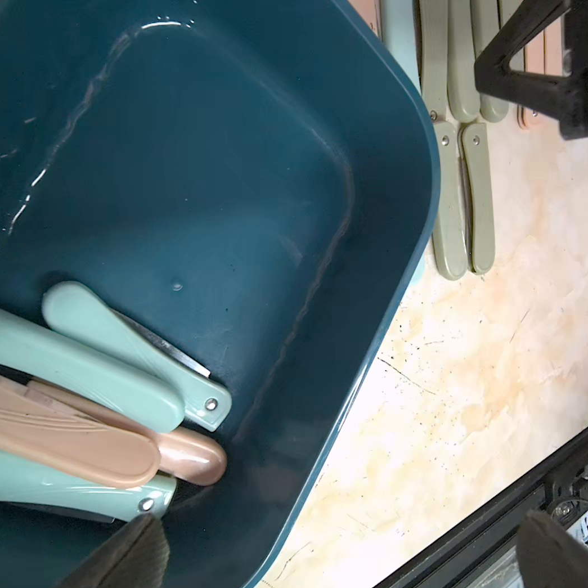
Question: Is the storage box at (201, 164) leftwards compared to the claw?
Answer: yes

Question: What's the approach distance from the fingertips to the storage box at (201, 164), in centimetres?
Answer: 13.6 centimetres in the pointing direction.

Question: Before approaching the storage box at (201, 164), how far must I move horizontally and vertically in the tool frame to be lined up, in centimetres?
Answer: Move 6.5 centimetres left and 7.1 centimetres up.

